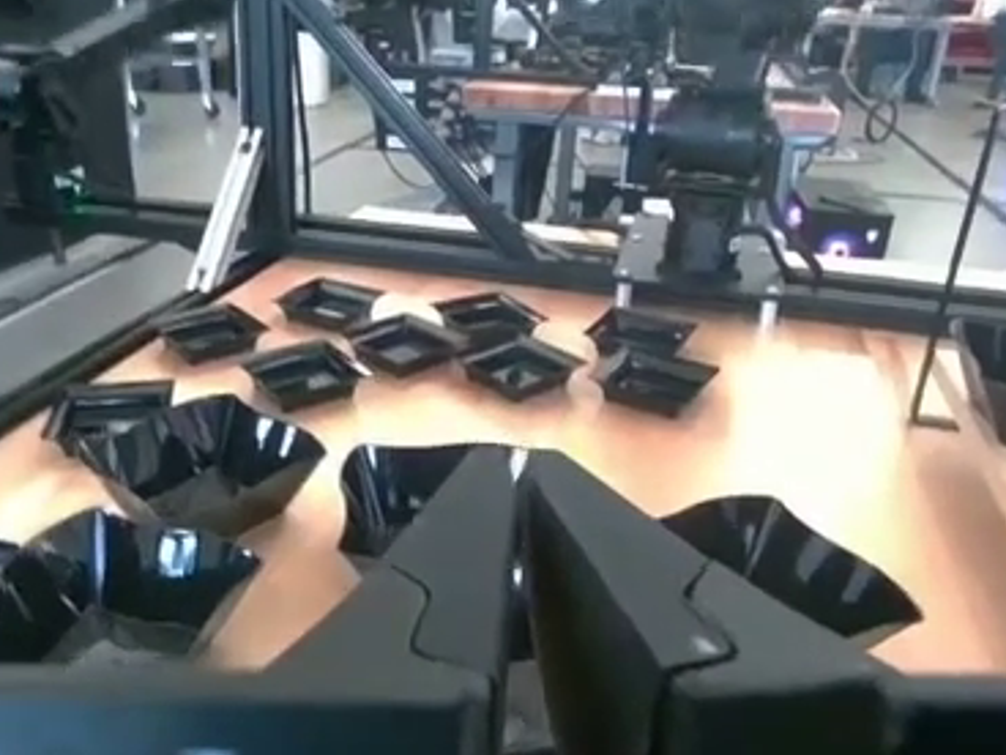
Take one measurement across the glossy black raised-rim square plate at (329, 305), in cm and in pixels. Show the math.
Physical size ≈ 6.4 cm
Opposite edges: (283, 295), (367, 311)
Apparent size = √((367 − 283)² + (311 − 295)²) = 86 px
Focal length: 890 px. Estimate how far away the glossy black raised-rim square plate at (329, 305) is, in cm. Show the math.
Distance = focal length × physical size / apparent size = 890 × 6.4 / 86 = 66.2 cm
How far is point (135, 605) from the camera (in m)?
0.343
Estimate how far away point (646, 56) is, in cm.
51.8
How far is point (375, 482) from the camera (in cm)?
40.3
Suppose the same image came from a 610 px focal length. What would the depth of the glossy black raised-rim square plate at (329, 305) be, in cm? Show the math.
Distance = focal length × physical size / apparent size = 610 × 6.4 / 86 = 45.4 cm
